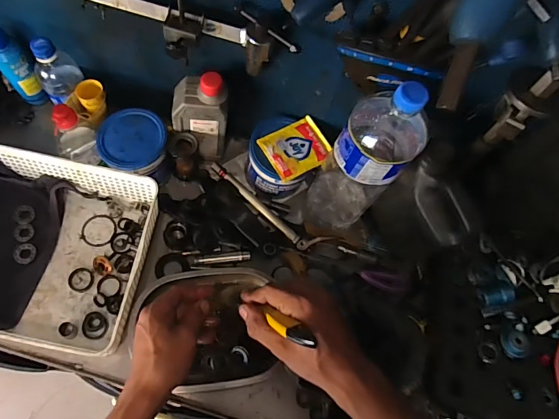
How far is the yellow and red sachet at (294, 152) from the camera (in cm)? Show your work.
Edges: (269, 163), (323, 135)
Real size ≈ 9.2 cm
Size in pixels = sqrt((323 - 269)^2 + (163 - 135)^2) = 61 px
Focal length ≈ 410 px
Depth = focal length * real size / size in pixels = 410 * 9.2 / 61 = 61.8 cm
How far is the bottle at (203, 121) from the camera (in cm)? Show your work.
Edges: (206, 71), (206, 160)
Real size ≈ 13.4 cm
Size in pixels = 160 - 71 = 89 px
Depth = focal length * real size / size in pixels = 410 * 13.4 / 89 = 61.7 cm
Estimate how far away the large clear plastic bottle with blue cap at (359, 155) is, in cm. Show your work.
Edges: (415, 81), (332, 229)
Real size ≈ 22.8 cm
Size in pixels = sqrt((415 - 332)^2 + (229 - 81)^2) = 170 px
Depth = focal length * real size / size in pixels = 410 * 22.8 / 170 = 55.0 cm
